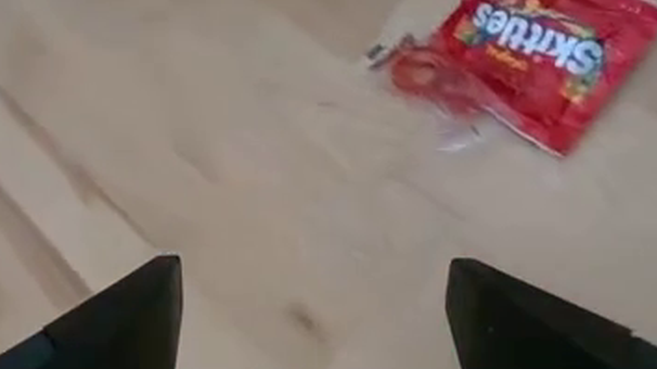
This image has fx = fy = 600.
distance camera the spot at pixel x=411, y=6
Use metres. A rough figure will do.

0.31

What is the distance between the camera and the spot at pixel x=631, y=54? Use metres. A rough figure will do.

0.26

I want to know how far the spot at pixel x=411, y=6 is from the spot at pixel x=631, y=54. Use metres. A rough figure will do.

0.10

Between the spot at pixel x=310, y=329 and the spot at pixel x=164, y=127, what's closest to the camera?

spot at pixel x=310, y=329

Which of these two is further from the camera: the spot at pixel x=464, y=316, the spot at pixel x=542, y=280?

spot at pixel x=542, y=280

